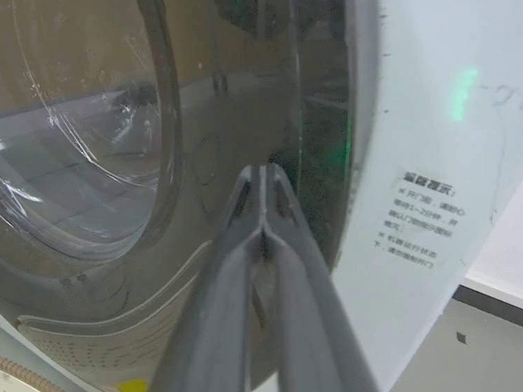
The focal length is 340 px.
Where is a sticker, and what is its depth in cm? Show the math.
Pixel: (423, 213)
Opposite edges: (389, 206), (452, 235)
Apparent size = sqrt((452 - 389)^2 + (235 - 206)^2) = 69 px
Physical size: about 3.1 cm
Distance from the camera = focal length * physical size / apparent size = 340 * 3.1 / 69 = 15.3 cm
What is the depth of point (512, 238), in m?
0.624
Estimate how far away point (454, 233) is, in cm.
15.5
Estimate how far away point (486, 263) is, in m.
0.665
